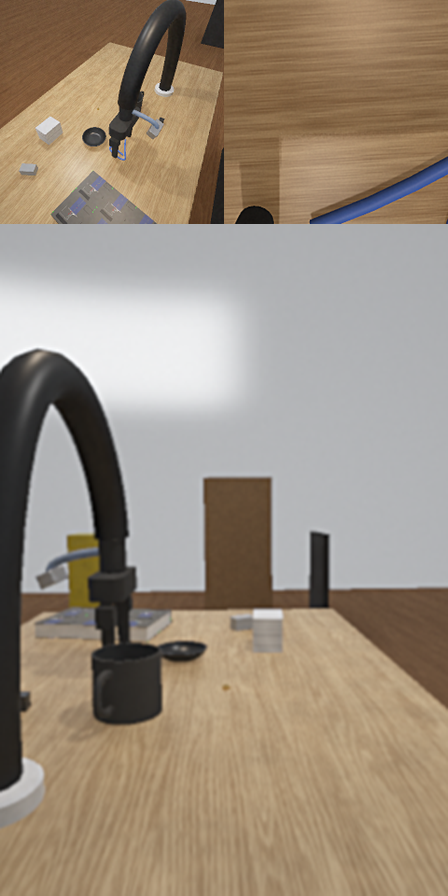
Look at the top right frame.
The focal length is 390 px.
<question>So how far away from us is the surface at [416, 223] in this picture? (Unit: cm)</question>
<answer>Roughly 15.5 centimeters from the viewpoint.</answer>
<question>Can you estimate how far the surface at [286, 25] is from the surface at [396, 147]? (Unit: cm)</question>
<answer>Roughly 5.8 centimeters in a straight line.</answer>
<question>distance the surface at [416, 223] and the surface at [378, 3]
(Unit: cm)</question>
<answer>roughly 8.7 centimeters</answer>
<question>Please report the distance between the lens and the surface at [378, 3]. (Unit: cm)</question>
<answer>About 12.9 centimeters.</answer>
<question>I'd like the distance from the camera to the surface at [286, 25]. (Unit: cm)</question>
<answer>Close to 13.2 centimeters.</answer>
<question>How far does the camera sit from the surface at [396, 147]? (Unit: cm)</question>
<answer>Somewhere near 14.5 centimeters.</answer>
